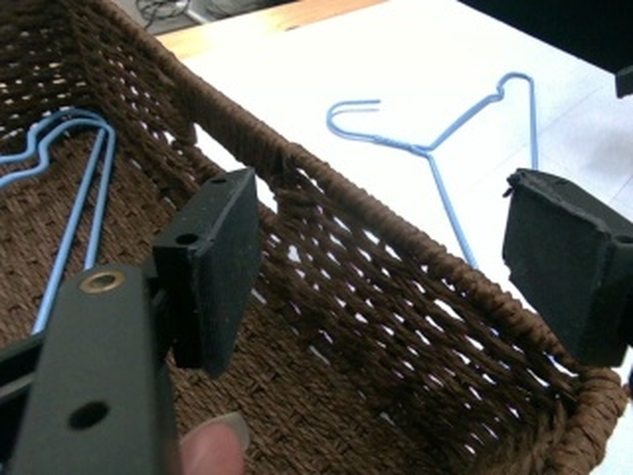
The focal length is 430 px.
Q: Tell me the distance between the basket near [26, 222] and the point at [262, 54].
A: distance from the basket near [26, 222] to the point at [262, 54] is roughly 28.6 centimetres
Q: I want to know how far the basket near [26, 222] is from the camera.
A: The range from the camera to the basket near [26, 222] is 28.9 centimetres.
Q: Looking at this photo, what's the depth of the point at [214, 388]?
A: The point at [214, 388] is at a depth of 22.5 centimetres.
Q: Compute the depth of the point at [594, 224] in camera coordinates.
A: The point at [594, 224] has a depth from the camera of 7.8 centimetres.
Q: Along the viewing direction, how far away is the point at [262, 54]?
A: Relative to the camera, the point at [262, 54] sits at a depth of 46.6 centimetres.
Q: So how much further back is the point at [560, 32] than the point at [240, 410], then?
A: The point at [560, 32] is more remote from the camera than the point at [240, 410] by 51.7 centimetres.
